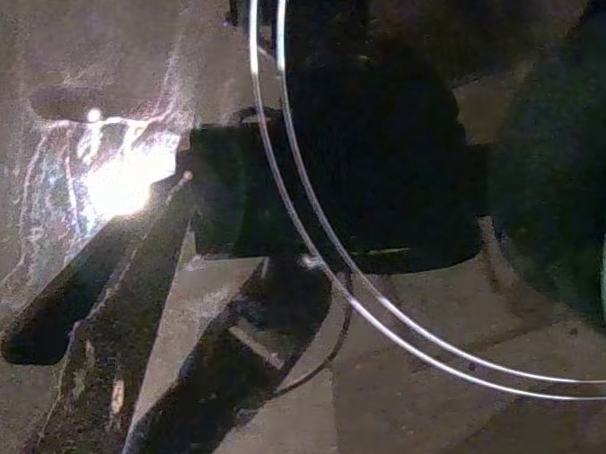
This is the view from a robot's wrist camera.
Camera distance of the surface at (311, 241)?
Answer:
140 millimeters
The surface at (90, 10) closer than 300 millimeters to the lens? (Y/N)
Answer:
Y
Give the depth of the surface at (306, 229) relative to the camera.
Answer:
139 millimeters
